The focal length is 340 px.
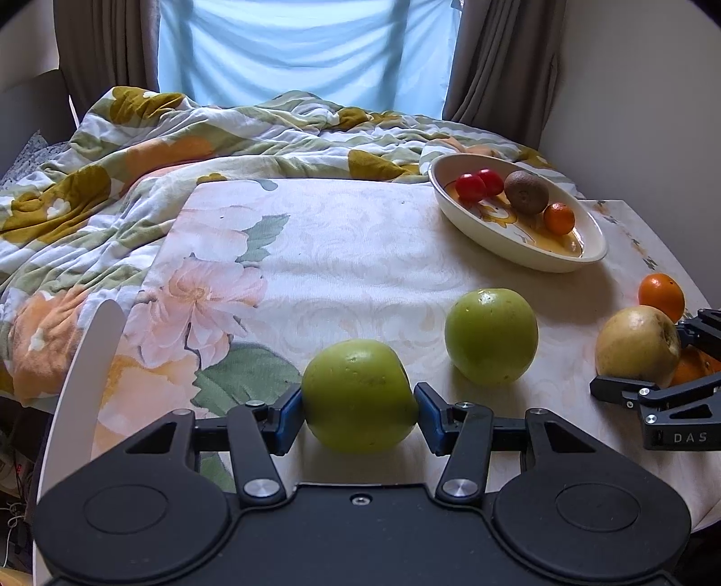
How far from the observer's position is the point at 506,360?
157mm

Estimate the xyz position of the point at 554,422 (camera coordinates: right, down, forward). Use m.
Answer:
(0.057, 0.032, 0.085)

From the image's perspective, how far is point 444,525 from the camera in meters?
0.05

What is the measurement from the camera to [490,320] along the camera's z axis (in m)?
0.16

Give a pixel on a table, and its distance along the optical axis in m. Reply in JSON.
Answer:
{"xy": [351, 252], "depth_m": 0.244}

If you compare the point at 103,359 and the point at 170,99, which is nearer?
the point at 103,359

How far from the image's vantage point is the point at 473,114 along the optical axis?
1.20 meters

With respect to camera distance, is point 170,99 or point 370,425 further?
point 170,99

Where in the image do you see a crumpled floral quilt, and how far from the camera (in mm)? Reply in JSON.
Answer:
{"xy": [189, 135], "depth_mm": 638}

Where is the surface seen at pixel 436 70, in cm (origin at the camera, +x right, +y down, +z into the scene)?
(33.5, -108.4, 118.0)

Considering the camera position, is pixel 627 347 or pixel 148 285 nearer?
pixel 627 347

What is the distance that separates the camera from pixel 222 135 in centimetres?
68.2

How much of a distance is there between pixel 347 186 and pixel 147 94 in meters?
0.87

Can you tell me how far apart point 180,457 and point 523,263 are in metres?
0.26

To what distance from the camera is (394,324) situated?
20.4 centimetres

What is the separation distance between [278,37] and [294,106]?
439mm

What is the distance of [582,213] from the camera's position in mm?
300

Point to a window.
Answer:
[298,45]

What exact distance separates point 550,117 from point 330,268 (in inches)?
55.75

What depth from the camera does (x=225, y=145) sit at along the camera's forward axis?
27.46 inches
